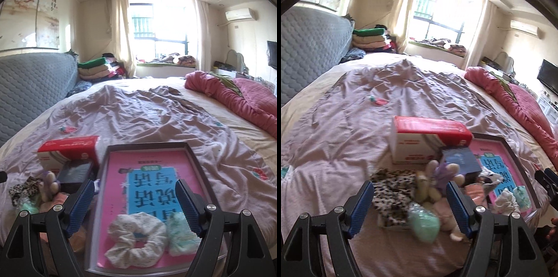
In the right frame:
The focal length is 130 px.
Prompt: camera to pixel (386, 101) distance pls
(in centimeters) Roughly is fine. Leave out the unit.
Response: 47

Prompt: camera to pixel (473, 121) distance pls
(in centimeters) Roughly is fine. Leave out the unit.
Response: 47

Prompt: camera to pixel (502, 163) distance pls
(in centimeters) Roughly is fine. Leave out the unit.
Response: 36

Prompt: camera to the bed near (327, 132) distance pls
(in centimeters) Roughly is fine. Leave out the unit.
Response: 27

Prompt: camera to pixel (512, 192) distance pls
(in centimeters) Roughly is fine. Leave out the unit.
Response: 27

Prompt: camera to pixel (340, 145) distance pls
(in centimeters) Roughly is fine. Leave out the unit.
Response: 26

